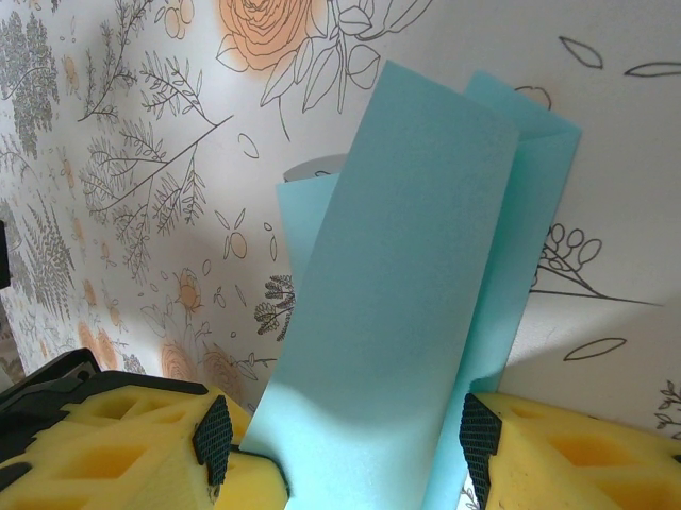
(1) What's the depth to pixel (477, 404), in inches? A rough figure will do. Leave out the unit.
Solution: 3
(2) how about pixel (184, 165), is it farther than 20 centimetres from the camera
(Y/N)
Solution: N
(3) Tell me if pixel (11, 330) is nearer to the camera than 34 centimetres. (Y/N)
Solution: N
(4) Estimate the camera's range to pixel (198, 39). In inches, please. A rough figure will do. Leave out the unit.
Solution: 5
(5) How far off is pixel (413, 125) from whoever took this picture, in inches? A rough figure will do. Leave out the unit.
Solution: 3
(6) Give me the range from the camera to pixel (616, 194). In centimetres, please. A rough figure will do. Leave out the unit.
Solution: 7
